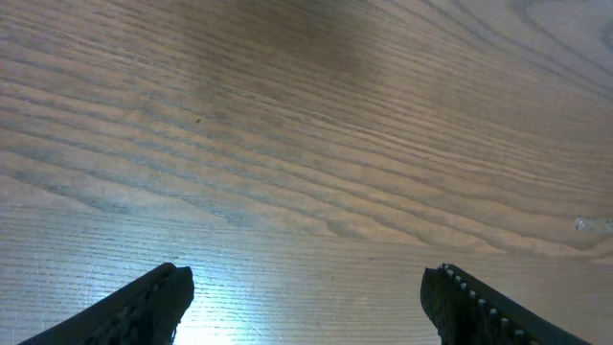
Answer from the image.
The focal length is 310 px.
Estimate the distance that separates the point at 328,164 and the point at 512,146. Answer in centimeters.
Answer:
About 20.5 cm, straight-line.
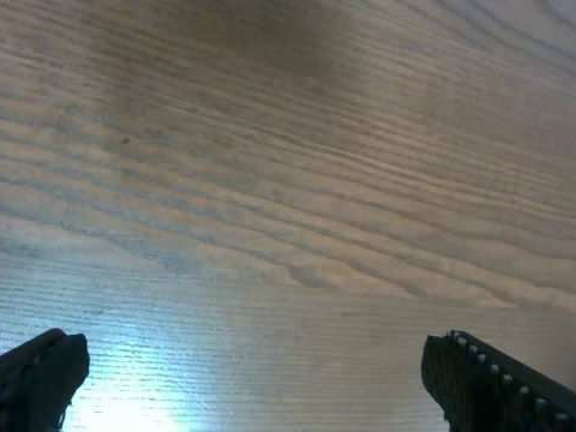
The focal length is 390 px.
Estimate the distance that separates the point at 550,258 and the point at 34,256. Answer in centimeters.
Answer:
About 38.8 cm, straight-line.
